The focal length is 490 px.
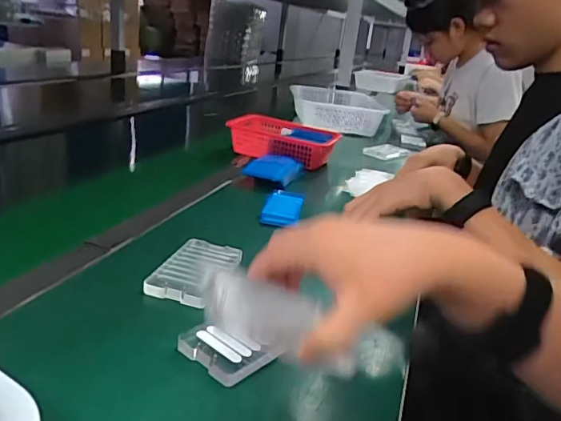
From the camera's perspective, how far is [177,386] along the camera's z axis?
38.4 cm

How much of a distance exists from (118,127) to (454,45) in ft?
3.428

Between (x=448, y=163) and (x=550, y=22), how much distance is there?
27.4 centimetres

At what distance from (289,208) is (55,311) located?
377 millimetres

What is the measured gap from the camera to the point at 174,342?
43.0 centimetres

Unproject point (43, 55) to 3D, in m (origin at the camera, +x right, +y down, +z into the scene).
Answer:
(-1.013, -0.663, 2.099)

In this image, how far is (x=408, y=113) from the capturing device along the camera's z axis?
1.636 m

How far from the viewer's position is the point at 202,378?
15.36 inches

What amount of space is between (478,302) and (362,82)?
2.558m

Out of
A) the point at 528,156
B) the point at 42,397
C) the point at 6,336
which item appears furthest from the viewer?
the point at 528,156

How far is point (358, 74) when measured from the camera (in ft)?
8.981

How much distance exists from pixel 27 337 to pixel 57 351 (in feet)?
0.090

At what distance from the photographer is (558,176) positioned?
59.1cm

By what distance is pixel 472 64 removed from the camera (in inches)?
59.42

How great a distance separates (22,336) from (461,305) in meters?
0.347

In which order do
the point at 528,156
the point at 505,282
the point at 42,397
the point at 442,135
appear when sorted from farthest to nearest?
the point at 442,135 > the point at 528,156 > the point at 42,397 > the point at 505,282

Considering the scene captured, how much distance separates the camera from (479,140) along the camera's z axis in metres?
1.409

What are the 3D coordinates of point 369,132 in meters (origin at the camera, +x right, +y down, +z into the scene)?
(0.278, -0.244, 1.535)

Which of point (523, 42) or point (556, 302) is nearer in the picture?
point (556, 302)

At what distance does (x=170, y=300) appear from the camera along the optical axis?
0.483 metres

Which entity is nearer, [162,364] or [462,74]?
[162,364]

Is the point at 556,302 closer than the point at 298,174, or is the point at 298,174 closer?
the point at 556,302

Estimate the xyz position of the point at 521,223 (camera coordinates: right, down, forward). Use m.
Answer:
(0.312, 0.017, 0.637)
